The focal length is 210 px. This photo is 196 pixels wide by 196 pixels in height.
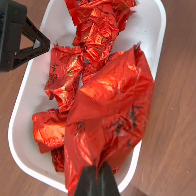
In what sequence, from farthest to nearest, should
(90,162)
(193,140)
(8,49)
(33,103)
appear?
(33,103)
(193,140)
(8,49)
(90,162)

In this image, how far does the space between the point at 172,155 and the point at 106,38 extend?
167 mm

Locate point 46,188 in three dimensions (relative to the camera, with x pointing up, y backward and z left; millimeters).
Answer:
(-118, -325, 75)

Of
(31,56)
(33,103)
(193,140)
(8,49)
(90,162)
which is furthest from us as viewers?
(33,103)

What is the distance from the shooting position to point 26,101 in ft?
0.977

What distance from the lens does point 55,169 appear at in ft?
0.962

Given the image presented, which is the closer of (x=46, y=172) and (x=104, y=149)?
(x=104, y=149)

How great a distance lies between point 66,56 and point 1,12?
0.404ft

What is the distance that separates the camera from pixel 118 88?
0.117 metres

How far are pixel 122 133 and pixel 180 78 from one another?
0.680 ft

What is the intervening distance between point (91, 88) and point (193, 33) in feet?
0.769

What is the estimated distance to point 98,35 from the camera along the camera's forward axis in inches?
11.03

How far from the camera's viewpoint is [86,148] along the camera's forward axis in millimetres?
104

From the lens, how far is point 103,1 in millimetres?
265

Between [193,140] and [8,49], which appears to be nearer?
[8,49]

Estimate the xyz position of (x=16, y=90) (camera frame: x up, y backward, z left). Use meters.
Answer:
(0.014, -0.361, 0.141)

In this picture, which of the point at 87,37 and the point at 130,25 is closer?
the point at 87,37

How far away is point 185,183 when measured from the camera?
0.890ft

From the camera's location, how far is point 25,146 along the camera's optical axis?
11.71 inches

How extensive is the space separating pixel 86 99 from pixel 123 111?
0.022 metres

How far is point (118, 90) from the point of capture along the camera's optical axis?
117 mm

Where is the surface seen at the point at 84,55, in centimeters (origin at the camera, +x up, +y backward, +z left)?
(5.8, -29.4, 2.0)

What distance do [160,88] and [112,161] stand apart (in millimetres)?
208
